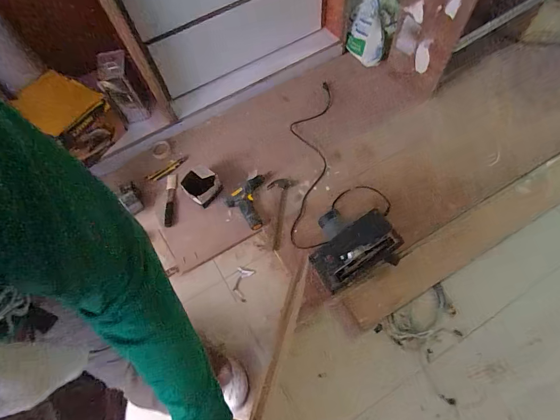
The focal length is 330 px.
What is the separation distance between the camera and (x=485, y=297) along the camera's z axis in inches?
43.91

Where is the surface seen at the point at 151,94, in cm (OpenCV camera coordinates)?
(-54.2, -48.8, 137.7)

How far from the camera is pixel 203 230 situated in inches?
50.71

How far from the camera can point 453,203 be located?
4.069 ft

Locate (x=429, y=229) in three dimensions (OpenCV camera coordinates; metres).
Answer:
(0.561, 0.075, 1.222)

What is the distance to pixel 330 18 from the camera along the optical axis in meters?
1.523

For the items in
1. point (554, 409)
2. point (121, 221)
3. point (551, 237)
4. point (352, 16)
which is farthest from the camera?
point (352, 16)

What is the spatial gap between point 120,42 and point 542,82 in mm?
1881

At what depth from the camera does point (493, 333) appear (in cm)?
108.1

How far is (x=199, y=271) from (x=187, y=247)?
107 mm

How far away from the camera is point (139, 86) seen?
1.350 metres

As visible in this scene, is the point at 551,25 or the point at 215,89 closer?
the point at 215,89

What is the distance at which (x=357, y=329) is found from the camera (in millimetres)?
1086

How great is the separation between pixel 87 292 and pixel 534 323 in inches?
52.86

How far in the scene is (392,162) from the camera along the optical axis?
1273 millimetres

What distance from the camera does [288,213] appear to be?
1.298m

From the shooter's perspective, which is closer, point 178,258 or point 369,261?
point 369,261

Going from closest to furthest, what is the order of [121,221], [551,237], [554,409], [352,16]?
[121,221] < [554,409] < [551,237] < [352,16]

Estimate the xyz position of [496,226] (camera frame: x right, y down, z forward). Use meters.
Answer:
(0.821, 0.064, 1.234)

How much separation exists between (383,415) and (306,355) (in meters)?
0.277

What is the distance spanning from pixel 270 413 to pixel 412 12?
1.587 meters

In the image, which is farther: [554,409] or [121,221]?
[554,409]

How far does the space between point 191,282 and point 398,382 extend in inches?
30.46
